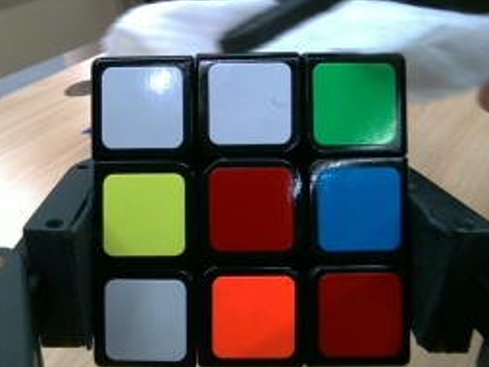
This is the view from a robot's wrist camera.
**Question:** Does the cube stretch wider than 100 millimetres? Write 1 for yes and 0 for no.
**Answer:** 0

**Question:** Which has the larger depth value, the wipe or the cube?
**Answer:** The wipe, it's more distant.

